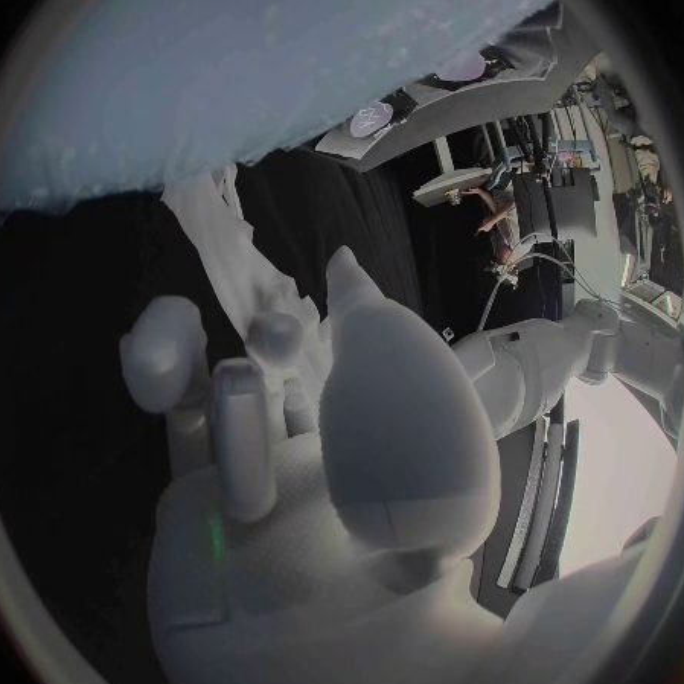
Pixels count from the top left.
- the point at (346,148)/the point at (495,221) farther from lens: The point at (495,221)
- the point at (342,150)/the point at (492,215) farther from lens: The point at (492,215)
- the point at (399,297)/the point at (380,249) farther from lens: The point at (399,297)
- depth at the point at (352,151): 0.36 meters
- distance between the point at (380,249) and the point at (495,221): 0.96 meters
